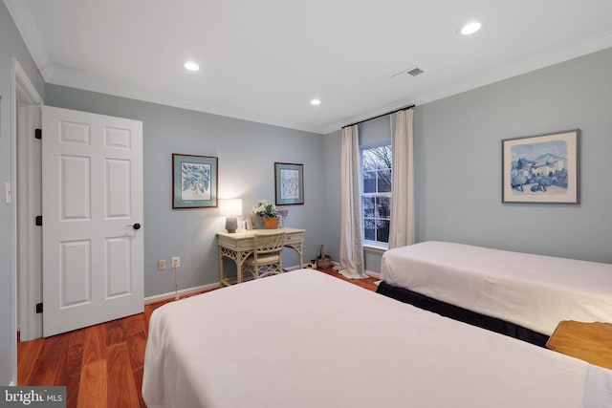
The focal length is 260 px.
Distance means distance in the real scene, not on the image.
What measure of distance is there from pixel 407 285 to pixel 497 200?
1337 millimetres

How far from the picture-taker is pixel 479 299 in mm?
1886

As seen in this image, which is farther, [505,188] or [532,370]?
[505,188]

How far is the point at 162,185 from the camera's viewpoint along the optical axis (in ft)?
10.2

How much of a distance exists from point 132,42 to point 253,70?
38.7 inches

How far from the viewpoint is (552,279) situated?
1.69m

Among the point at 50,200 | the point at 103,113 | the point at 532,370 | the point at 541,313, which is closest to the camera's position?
the point at 532,370

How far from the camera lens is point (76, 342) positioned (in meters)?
2.24

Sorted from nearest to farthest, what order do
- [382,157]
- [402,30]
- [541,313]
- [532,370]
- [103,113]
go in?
[532,370]
[541,313]
[402,30]
[103,113]
[382,157]

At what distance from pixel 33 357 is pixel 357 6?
3.50 m

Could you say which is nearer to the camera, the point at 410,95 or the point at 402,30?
the point at 402,30

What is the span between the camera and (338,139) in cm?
442

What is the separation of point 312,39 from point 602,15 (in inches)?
80.8

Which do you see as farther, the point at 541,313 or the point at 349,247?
the point at 349,247

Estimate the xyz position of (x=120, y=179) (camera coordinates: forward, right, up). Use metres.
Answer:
(2.67, -1.89, 0.25)

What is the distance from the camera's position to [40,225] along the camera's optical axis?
7.58ft

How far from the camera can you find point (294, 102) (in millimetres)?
3398

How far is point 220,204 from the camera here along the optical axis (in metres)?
3.46

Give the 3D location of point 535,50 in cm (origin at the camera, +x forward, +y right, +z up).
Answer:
(226, 198, 133)

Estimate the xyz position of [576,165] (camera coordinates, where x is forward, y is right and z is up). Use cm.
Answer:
(221, 229, 32)

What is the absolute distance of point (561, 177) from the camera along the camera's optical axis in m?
2.29

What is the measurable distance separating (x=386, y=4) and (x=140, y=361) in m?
3.09

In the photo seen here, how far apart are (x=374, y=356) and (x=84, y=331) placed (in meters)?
2.82
